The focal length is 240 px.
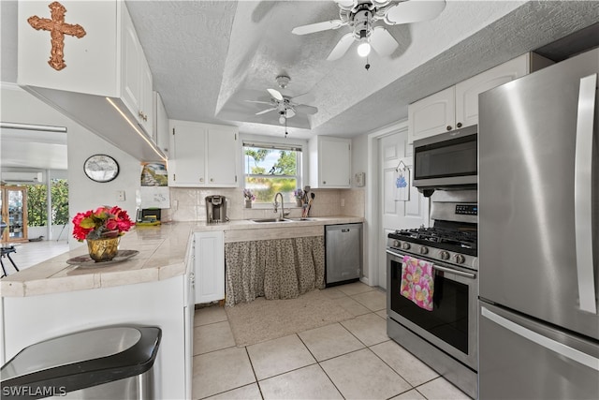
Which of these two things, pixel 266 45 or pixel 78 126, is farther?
pixel 78 126

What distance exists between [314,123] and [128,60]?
7.35ft

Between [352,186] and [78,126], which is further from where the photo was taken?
[352,186]

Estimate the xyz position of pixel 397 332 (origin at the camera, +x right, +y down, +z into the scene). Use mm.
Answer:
(836, 1128, 2020)

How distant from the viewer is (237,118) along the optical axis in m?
2.90

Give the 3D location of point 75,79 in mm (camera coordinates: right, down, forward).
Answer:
(-1006, -542, 1061)

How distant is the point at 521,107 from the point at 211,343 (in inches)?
105

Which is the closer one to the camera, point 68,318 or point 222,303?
point 68,318

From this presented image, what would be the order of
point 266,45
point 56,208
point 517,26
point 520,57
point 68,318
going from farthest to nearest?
point 56,208
point 266,45
point 520,57
point 517,26
point 68,318

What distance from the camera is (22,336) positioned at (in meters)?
0.88

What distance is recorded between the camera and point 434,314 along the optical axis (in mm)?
1690

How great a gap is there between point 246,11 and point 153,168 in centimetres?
211

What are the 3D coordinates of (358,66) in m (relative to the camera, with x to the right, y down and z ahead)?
(0.53, -1.20, 2.11)

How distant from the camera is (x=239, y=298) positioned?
2846 mm

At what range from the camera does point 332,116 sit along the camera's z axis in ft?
9.06

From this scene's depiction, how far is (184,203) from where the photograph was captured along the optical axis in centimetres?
315

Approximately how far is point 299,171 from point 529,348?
10.5ft

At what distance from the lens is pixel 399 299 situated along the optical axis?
6.57 feet

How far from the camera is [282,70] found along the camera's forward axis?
7.50 feet

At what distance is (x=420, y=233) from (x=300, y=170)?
7.45ft

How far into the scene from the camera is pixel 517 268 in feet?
3.79

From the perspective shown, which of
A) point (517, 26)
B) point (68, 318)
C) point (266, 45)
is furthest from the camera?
point (266, 45)

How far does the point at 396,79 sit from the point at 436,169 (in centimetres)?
81
